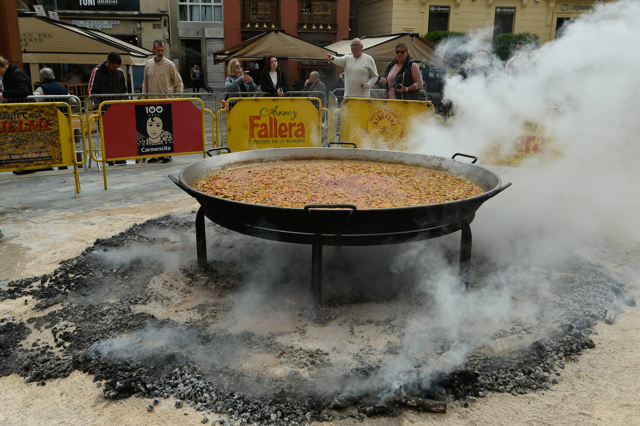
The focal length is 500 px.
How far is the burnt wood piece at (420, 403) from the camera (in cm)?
290.0
